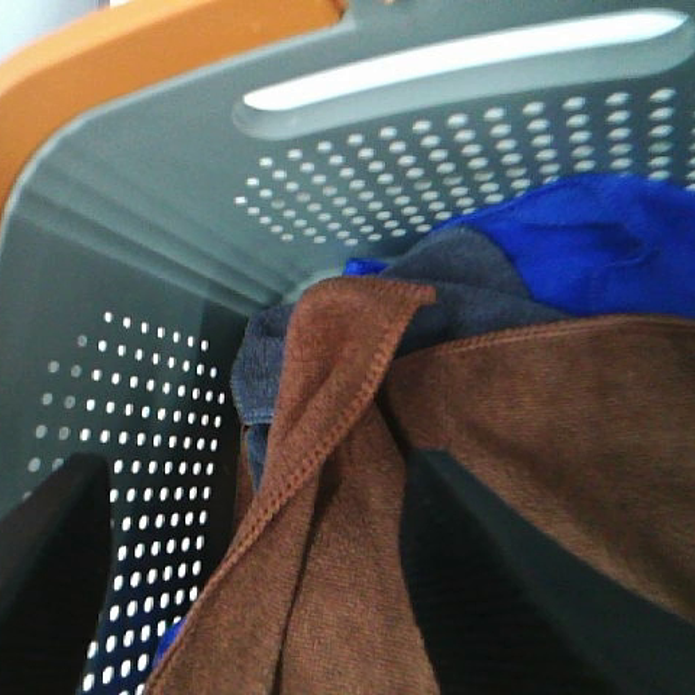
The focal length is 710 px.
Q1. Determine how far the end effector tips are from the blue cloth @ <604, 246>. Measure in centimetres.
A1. 18.0

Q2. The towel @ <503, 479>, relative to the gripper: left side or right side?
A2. right

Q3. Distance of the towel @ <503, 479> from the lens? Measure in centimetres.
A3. 20.3

